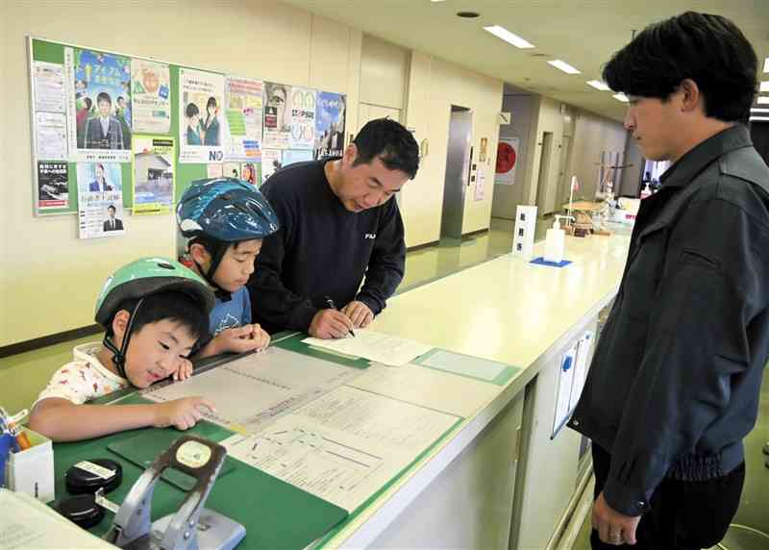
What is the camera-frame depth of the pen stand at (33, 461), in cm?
80.1
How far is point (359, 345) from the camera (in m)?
1.60
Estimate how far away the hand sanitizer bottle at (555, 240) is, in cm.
321.5
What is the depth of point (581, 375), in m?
2.29
